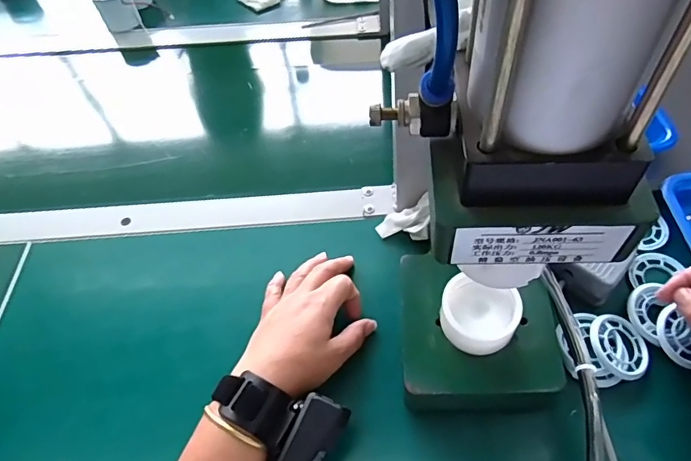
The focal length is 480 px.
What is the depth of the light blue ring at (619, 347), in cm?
40.8
